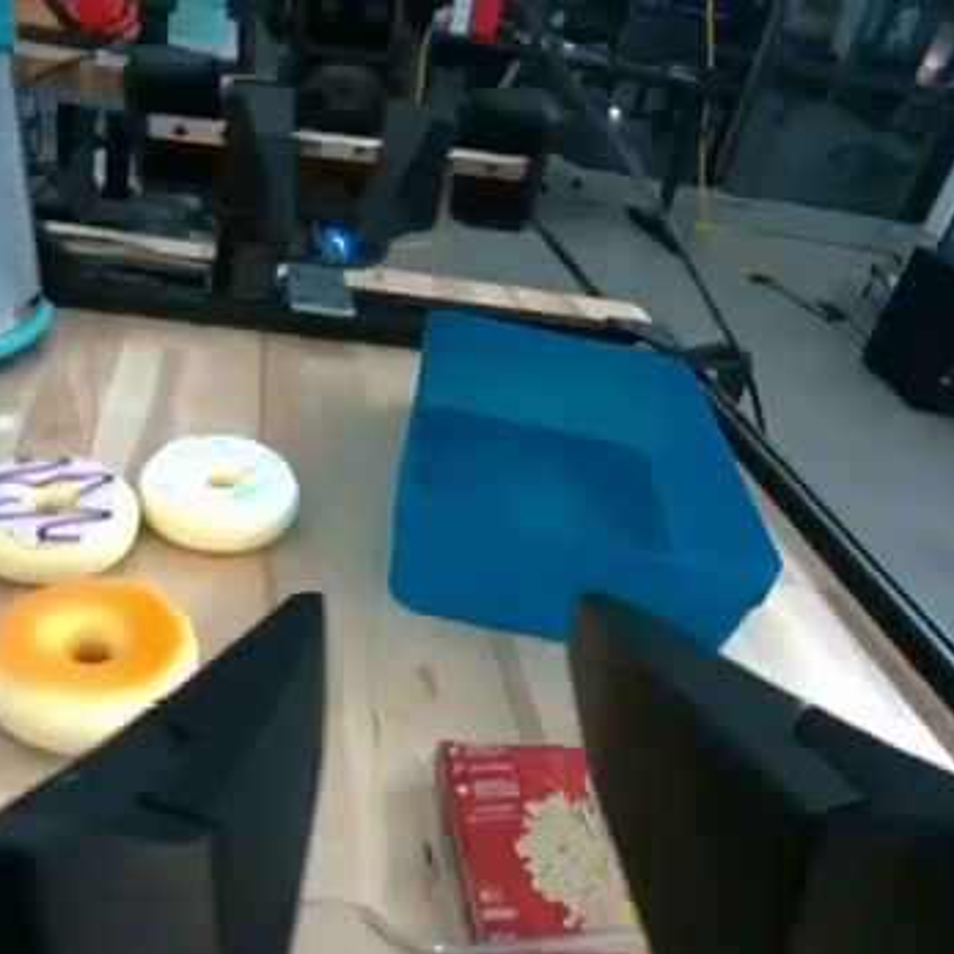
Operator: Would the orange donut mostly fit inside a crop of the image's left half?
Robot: Yes.
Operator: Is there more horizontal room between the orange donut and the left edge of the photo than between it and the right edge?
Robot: No.
